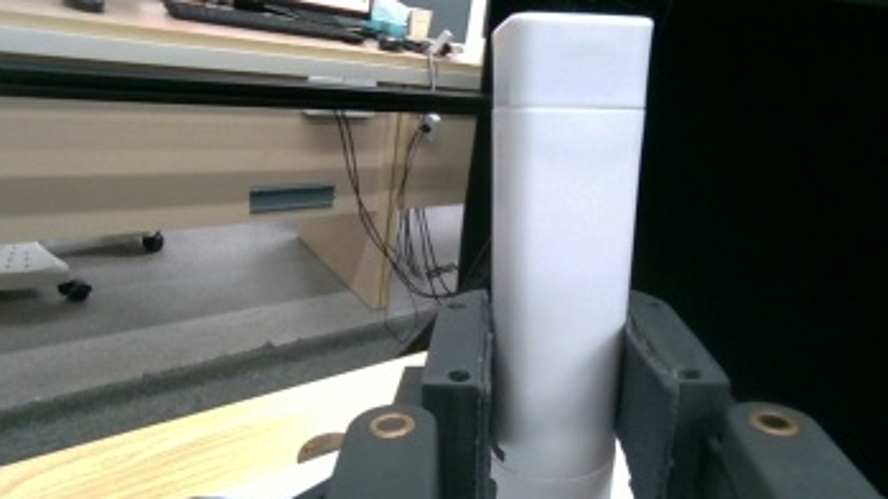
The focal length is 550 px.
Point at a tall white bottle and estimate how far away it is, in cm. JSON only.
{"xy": [571, 57], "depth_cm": 7.6}
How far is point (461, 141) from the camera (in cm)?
157.1
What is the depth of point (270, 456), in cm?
38.0
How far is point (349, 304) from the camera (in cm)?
170.2
